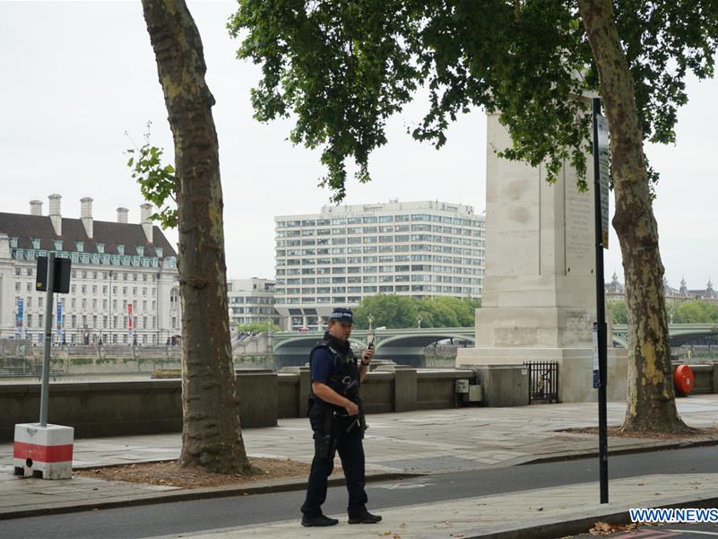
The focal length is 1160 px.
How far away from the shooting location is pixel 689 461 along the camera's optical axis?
16184mm

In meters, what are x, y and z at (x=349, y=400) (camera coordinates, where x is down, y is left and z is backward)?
(1.05, 0.08, -9.36)

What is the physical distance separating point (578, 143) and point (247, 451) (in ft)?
44.6

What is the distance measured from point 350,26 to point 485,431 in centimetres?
920

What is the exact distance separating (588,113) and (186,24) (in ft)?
52.4

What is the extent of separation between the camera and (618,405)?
2864cm

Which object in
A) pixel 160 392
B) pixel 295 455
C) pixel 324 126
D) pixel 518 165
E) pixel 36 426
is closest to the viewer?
pixel 36 426

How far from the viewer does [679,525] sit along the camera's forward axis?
32.0 feet

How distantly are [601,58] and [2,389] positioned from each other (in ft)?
38.1

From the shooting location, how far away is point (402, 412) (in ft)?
85.1

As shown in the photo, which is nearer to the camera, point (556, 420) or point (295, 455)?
point (295, 455)

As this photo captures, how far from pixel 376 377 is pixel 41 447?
12738 mm

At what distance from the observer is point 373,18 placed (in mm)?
24592

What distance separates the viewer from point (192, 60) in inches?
565

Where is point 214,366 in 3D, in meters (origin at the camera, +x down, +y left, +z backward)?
(1.19, 1.77, -14.30)

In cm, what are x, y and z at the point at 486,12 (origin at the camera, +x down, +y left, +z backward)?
(-497, -246, -2250)

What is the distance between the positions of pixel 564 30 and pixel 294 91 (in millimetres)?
6233

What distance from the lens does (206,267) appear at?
14.3 metres

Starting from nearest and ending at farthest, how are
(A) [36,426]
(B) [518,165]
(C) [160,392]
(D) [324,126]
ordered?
(A) [36,426] → (C) [160,392] → (D) [324,126] → (B) [518,165]

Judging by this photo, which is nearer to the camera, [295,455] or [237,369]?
[295,455]

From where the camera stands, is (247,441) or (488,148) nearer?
(247,441)

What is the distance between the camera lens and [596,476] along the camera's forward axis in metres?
14.2

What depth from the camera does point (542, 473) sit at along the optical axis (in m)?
14.9
